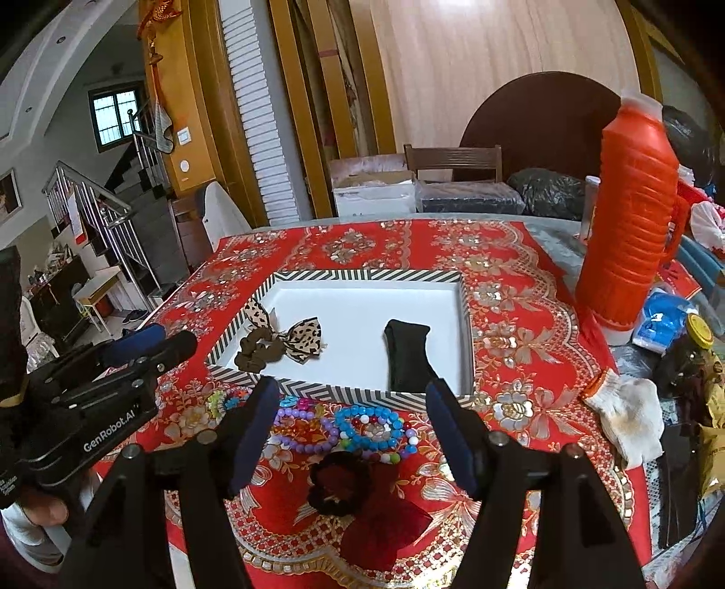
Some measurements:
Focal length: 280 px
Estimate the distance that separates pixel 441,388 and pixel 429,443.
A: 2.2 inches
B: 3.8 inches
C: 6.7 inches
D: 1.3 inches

C

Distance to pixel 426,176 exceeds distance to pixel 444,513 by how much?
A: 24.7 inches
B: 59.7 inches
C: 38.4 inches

C

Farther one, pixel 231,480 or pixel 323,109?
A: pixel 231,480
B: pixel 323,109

B

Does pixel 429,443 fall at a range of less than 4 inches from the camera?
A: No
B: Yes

A

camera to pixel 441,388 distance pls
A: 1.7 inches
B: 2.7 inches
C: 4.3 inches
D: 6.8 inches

C

